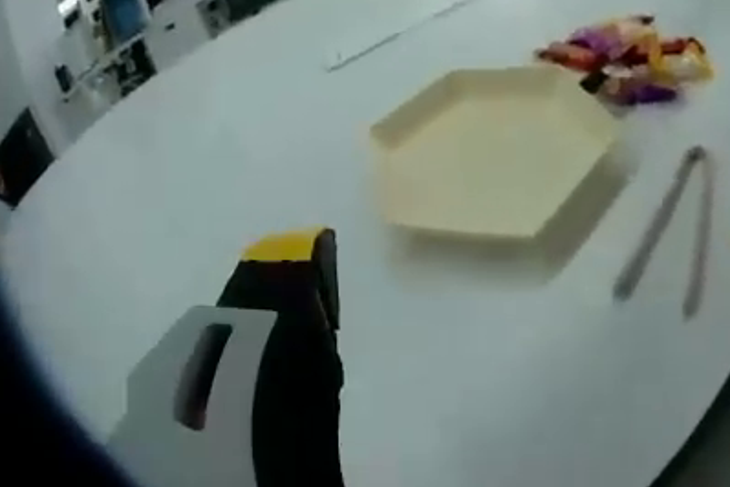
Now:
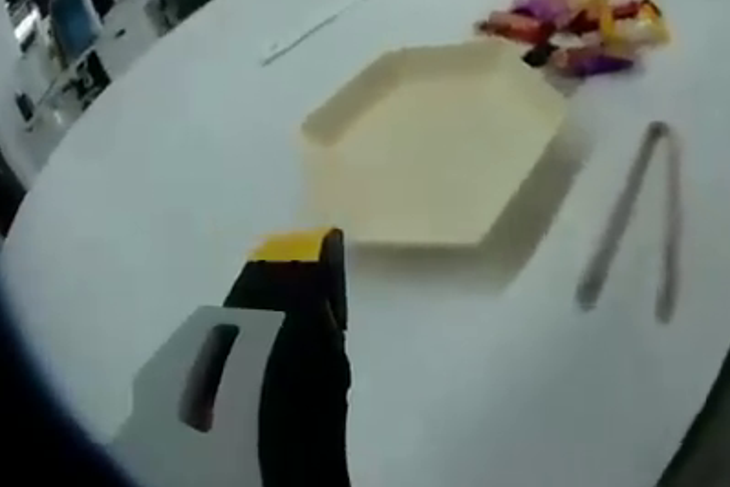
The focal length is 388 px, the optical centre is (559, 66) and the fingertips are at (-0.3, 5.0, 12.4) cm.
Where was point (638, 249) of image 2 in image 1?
[671, 255]
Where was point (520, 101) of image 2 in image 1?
[574, 122]
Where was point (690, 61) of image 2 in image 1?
out of view
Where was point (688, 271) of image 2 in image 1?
[714, 276]
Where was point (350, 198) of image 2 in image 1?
[410, 197]
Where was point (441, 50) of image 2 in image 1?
[503, 72]
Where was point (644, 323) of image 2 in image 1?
[671, 318]
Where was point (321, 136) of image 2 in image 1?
[386, 141]
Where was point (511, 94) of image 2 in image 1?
[565, 115]
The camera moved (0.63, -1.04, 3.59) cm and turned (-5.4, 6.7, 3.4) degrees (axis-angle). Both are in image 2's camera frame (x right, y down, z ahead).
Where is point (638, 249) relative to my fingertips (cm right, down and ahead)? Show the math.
Same point in image 1: (671, 255)
Lens distortion: too large to triangulate
Depth by eye ≈ 21.2 cm
Right of the camera ≈ 4.7 cm
Down from the camera ≈ 11.0 cm
Offset = (right, down, depth) − fingertips = (4.7, 11.0, 21.2) − (-0.3, 5.0, 12.4) = (5.0, 6.0, 8.8) cm
Between the fingers? no
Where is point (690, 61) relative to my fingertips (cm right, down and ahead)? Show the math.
Same point in image 1: out of view, so can't triangulate
Depth by eye ≈ 35.4 cm
Right of the camera ≈ 12.4 cm
Down from the camera ≈ -0.5 cm
Offset = (right, down, depth) − fingertips = (12.4, -0.5, 35.4) − (-0.3, 5.0, 12.4) = (12.7, -5.5, 23.0) cm
Between the fingers? no
